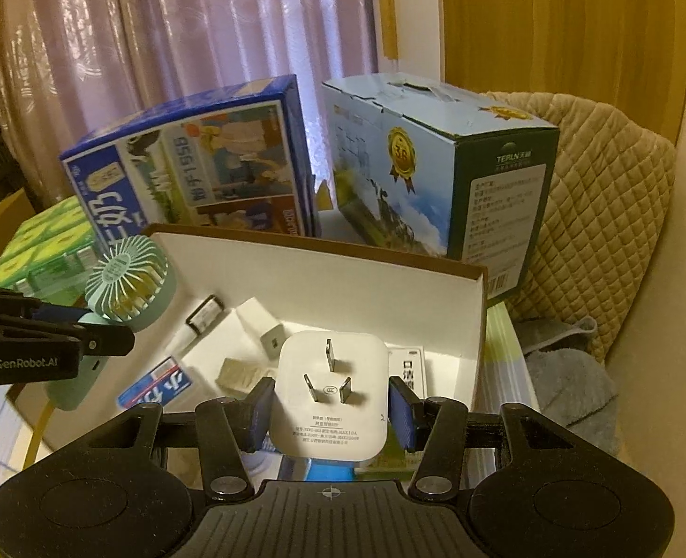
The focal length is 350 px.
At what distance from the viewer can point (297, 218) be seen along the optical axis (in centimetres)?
36.4

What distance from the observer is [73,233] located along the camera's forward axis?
0.40m

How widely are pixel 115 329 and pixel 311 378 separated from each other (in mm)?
132

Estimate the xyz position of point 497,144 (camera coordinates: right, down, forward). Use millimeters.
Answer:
(115, -101, 230)

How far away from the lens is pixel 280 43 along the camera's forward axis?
0.98 meters

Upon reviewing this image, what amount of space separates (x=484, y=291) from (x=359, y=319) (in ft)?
0.43

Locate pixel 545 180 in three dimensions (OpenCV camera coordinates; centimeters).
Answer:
(18.7, -9.2, 27.6)

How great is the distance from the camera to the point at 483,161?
0.23 meters

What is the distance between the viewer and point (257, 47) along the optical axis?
3.269ft

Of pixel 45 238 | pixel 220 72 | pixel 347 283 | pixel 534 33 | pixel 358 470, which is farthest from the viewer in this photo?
pixel 220 72

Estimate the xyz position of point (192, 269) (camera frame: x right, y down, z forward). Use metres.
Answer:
(-0.169, -0.013, 0.372)

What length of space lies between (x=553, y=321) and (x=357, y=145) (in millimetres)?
452

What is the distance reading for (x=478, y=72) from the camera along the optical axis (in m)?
0.38

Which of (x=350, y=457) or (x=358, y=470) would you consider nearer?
(x=350, y=457)

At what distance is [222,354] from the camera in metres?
0.35

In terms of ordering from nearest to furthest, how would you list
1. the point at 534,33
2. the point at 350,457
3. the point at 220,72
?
the point at 350,457
the point at 534,33
the point at 220,72

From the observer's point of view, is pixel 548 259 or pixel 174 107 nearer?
pixel 174 107

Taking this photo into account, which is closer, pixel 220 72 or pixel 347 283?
pixel 347 283

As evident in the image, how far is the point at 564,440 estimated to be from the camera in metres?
0.07

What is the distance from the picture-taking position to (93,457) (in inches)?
2.04

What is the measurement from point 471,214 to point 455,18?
29.1cm

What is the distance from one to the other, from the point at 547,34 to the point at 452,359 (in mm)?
451

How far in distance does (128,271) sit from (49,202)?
1780 mm
